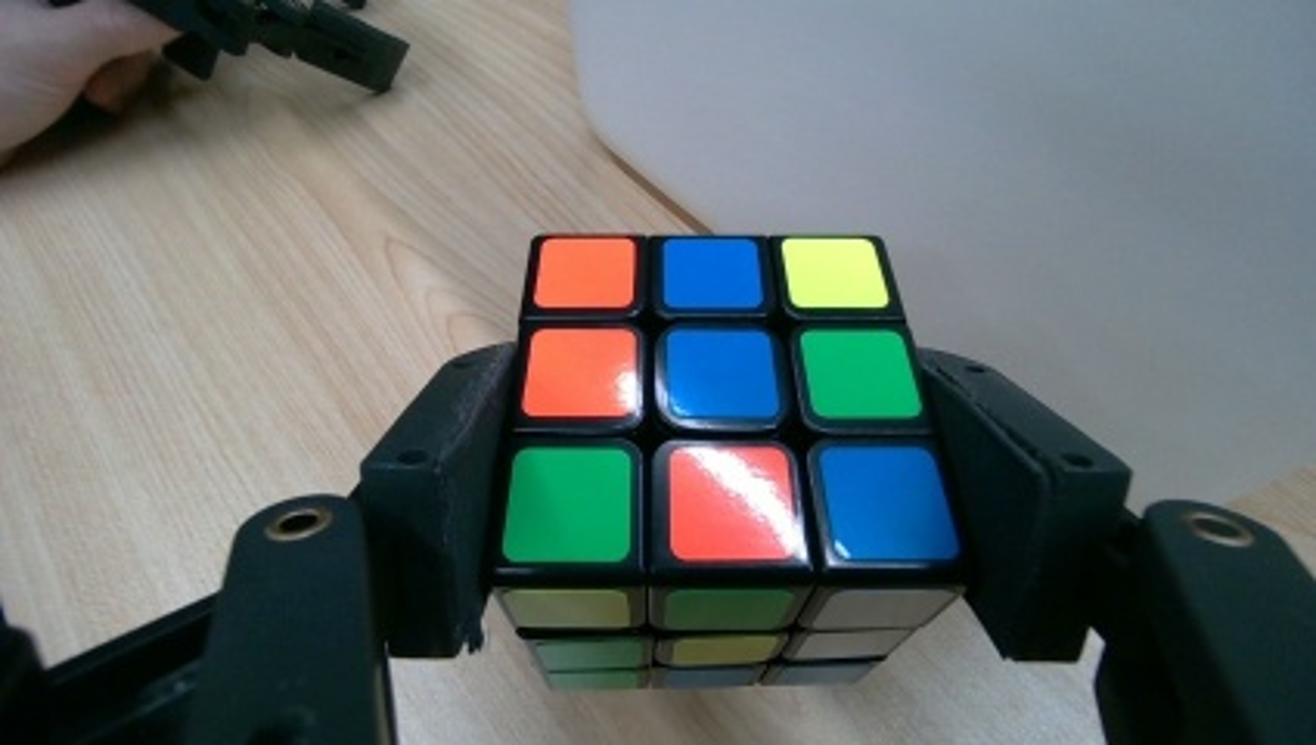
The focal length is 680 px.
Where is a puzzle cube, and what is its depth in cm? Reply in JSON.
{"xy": [727, 535], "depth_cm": 8.1}
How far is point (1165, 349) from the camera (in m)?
0.127
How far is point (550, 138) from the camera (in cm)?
27.6
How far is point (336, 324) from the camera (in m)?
0.223
